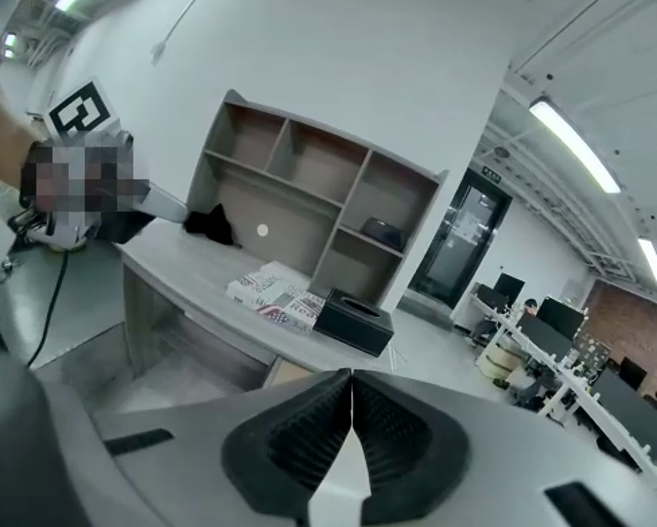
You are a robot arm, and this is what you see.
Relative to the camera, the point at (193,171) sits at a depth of 0.9 m.
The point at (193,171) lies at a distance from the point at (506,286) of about 3.8 m.
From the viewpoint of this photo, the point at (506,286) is 2.4 m away.
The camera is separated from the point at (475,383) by 1.9 m.
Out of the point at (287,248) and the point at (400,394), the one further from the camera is the point at (287,248).
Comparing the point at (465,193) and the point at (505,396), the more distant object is the point at (465,193).
